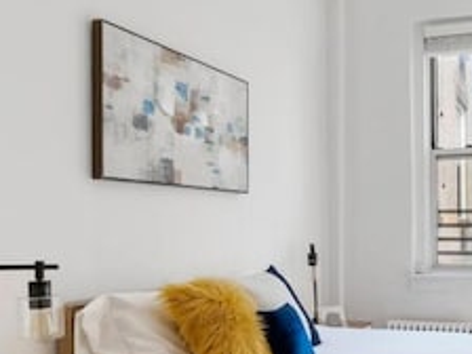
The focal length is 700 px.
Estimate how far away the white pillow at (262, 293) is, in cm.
279.3
